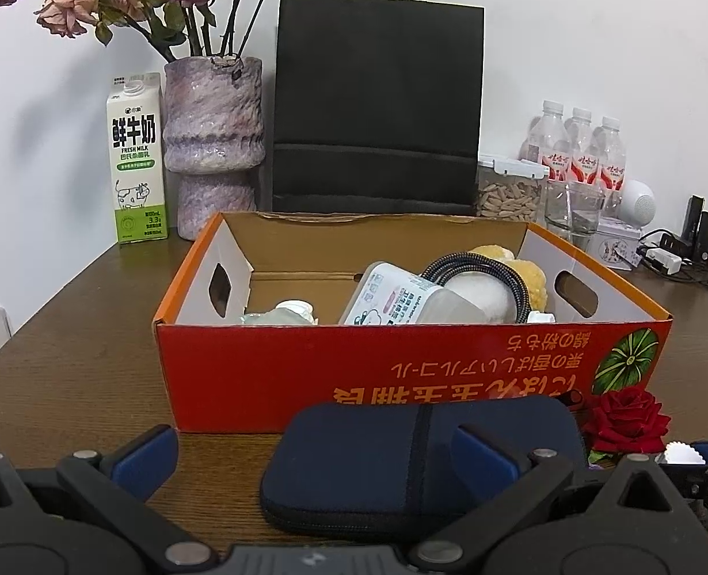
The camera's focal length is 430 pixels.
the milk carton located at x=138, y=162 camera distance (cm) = 50.3
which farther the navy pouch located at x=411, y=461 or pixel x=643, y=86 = pixel x=643, y=86
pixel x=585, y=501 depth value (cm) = 7.9
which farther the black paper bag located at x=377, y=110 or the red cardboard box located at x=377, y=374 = black paper bag
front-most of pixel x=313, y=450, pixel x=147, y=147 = pixel x=313, y=450
